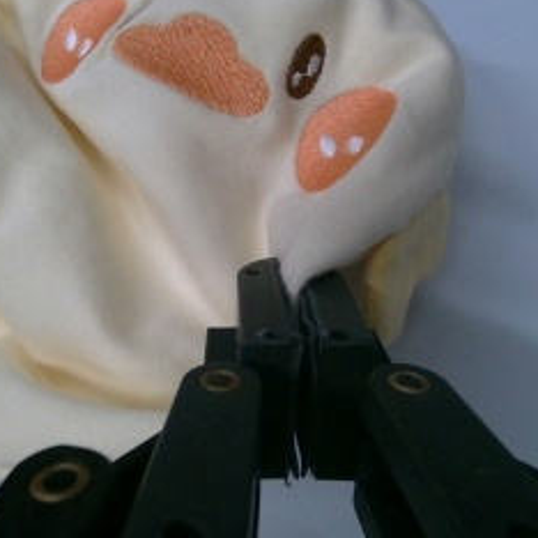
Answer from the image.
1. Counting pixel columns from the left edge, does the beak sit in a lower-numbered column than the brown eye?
yes
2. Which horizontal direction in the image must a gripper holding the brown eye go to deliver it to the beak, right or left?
left
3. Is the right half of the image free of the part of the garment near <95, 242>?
yes
